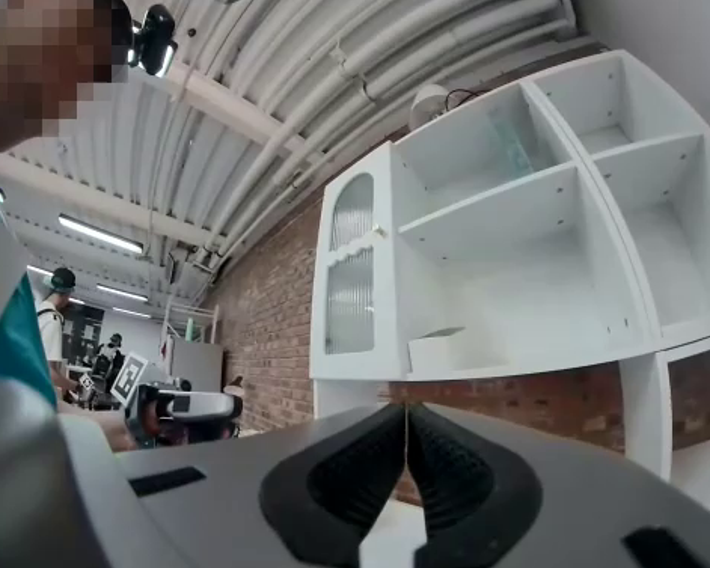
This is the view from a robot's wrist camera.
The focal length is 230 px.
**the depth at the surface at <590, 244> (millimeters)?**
304 millimeters

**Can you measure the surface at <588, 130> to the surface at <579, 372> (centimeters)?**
70.4 centimeters

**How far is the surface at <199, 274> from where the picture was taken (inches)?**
131.1 inches

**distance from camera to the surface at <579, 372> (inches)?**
14.1 inches

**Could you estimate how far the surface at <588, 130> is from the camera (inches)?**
14.8 inches

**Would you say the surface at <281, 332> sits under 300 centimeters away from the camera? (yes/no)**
yes

